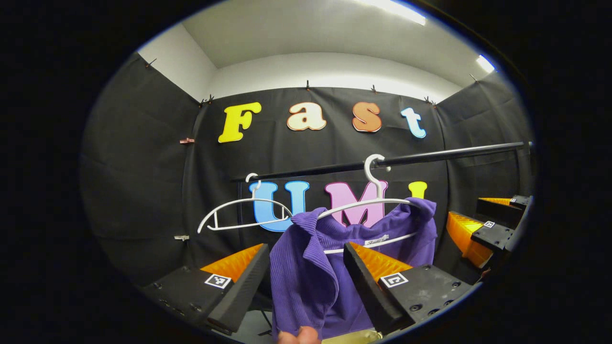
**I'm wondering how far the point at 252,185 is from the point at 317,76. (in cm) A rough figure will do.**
Roughly 106 cm in a straight line.

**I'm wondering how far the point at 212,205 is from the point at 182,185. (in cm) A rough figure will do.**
Roughly 29 cm in a straight line.

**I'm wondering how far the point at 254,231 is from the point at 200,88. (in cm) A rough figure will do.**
Roughly 163 cm in a straight line.

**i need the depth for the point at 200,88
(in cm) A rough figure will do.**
Depth: 107 cm.

